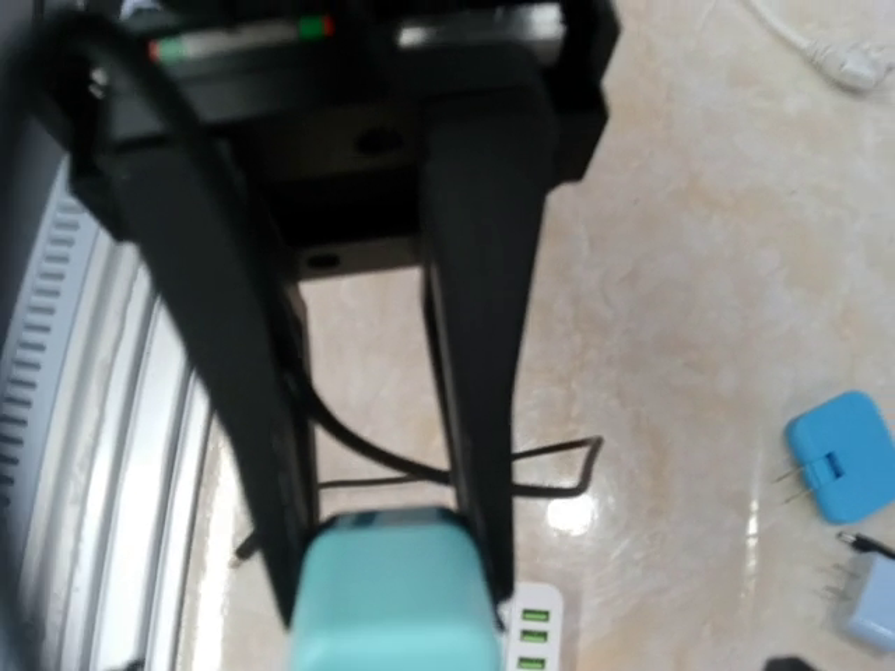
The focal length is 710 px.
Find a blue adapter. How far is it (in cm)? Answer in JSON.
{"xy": [839, 455], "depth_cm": 35.0}
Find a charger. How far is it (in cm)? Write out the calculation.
Position in the image: (392, 594)
Edge pixels: (298, 589), (487, 589)
Apparent size = 487 - 298 = 189 px
Physical size ≈ 2.5 cm
Depth = focal length * physical size / apparent size = 710 * 2.5 / 189 = 9.4 cm
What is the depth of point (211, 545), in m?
0.341
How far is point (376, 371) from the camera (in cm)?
37.3
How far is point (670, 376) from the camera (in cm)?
37.8
